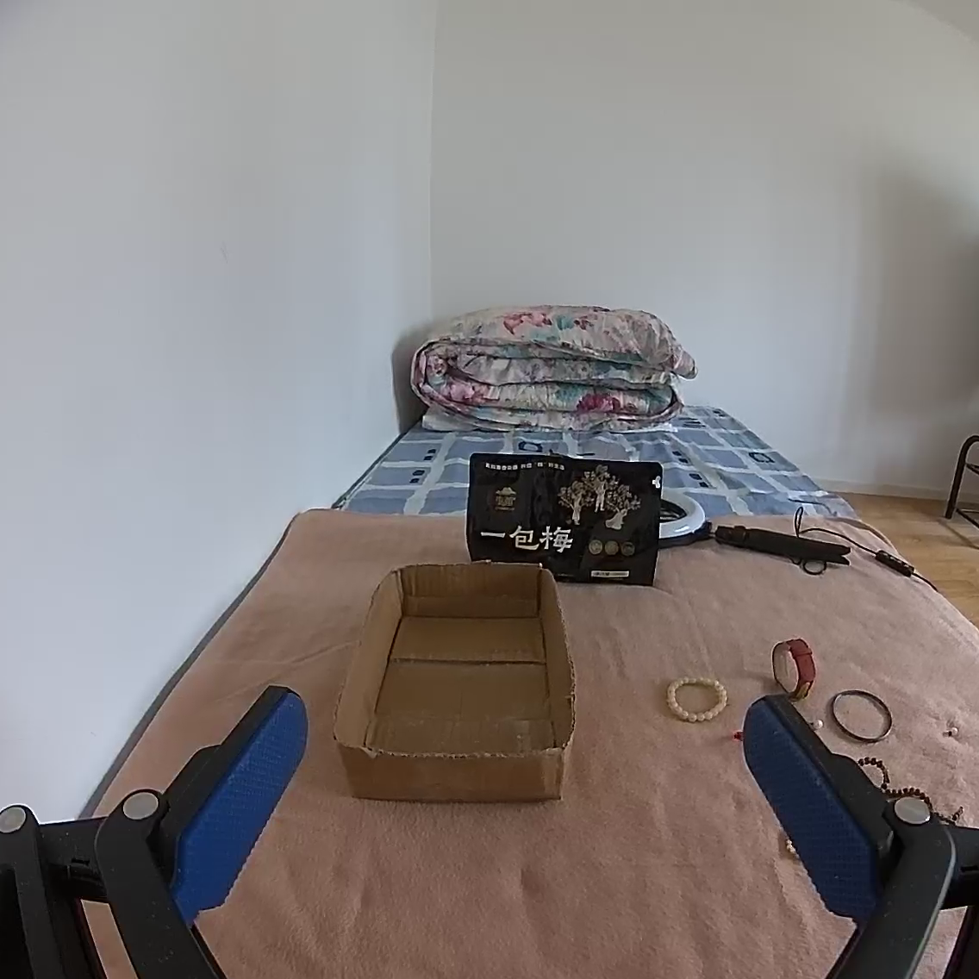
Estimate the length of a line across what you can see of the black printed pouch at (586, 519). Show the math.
Real size ≈ 23.8 cm
Opposite edges: (466, 509), (660, 526)
Size in the image = sqrt((660 - 466)^2 + (526 - 509)^2) = 195 px
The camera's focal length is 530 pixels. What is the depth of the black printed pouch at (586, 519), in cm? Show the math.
Depth = focal length * real size / size in the image = 530 * 23.8 / 195 = 64.7 cm
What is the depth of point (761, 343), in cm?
171.3
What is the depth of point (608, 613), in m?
0.59
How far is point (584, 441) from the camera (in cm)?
130.0
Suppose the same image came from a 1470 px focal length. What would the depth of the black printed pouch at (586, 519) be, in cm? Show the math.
Depth = focal length * real size / size in the image = 1470 * 23.8 / 195 = 179.4 cm
